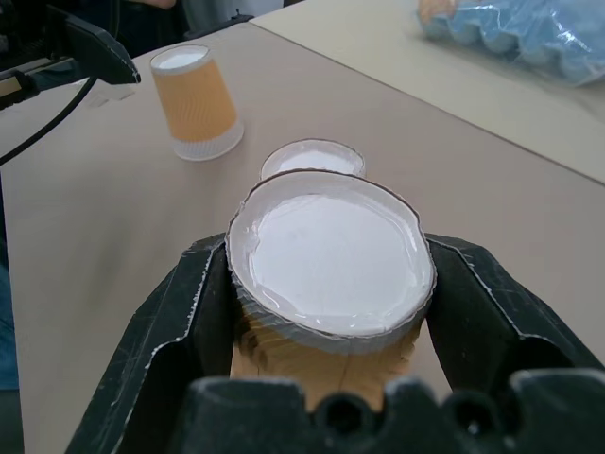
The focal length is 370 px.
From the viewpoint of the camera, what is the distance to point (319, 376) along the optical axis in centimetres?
8.1

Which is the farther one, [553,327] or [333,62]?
[333,62]

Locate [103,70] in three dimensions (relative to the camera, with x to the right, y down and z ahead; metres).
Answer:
(-0.105, -0.084, 0.199)

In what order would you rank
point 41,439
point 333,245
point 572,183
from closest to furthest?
point 333,245 → point 41,439 → point 572,183

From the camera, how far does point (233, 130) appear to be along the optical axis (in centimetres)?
36.7

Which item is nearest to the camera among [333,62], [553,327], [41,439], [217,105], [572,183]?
[553,327]

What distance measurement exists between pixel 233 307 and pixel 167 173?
29.3cm

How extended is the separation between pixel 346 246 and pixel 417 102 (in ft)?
1.12

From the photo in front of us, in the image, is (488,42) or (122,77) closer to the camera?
(122,77)

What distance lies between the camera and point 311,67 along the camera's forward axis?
1.570ft

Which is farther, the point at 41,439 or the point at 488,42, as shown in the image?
the point at 488,42

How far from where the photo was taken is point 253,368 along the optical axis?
89mm

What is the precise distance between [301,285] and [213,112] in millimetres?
299

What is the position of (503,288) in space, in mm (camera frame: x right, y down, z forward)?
(37, 11, 67)

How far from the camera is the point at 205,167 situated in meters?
0.35

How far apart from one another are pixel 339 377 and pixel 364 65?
17.82 inches

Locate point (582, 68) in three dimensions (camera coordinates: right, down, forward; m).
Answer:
(0.260, -0.144, 0.338)

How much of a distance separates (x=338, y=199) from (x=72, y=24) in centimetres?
19.0

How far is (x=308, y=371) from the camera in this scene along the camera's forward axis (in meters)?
0.08

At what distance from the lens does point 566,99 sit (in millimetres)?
348

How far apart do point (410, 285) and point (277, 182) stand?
46 millimetres

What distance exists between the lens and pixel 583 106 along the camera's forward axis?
1.105 ft

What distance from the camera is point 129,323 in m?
0.06
